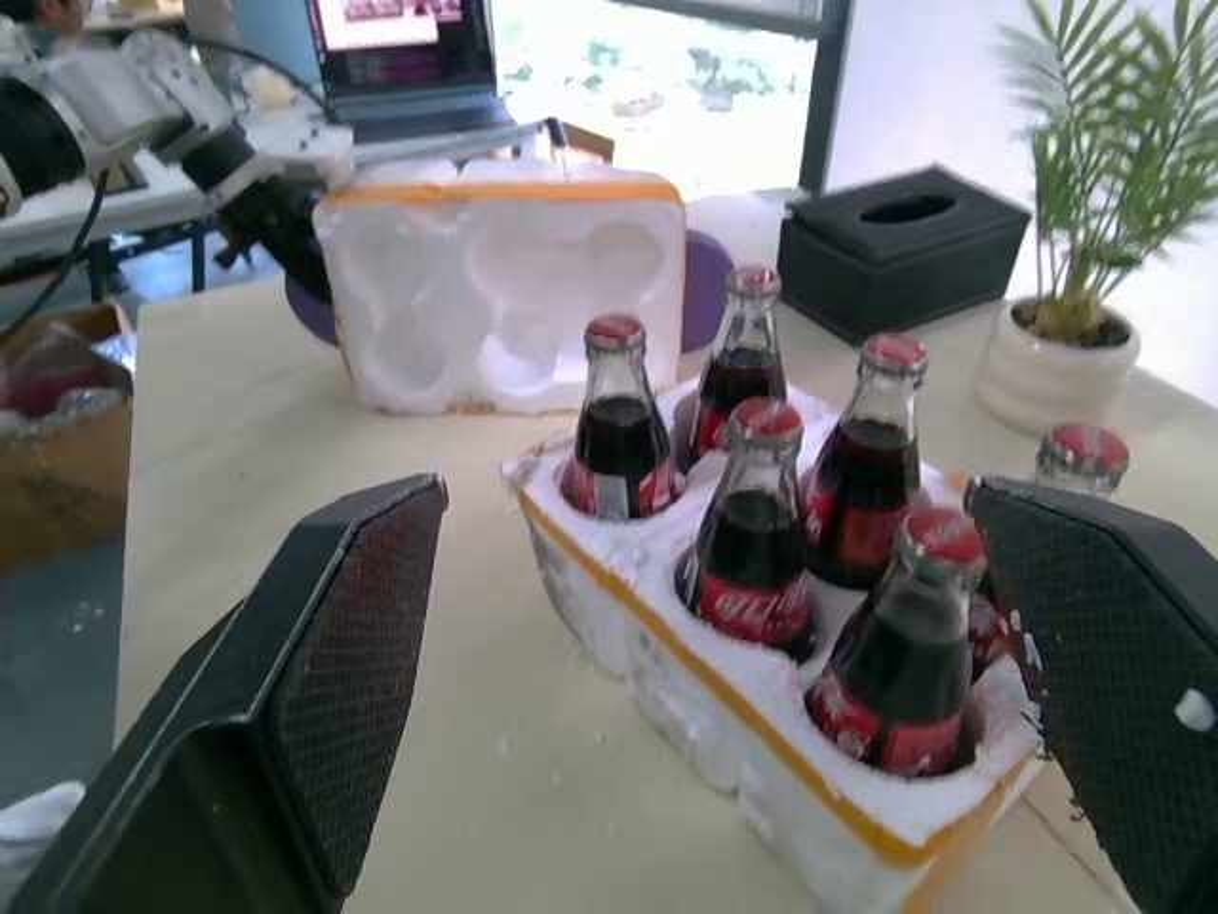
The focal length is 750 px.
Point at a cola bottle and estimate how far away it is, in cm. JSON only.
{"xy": [619, 476], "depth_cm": 34.2}
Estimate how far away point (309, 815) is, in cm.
6.2
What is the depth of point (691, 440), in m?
0.39
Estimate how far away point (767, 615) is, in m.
0.29
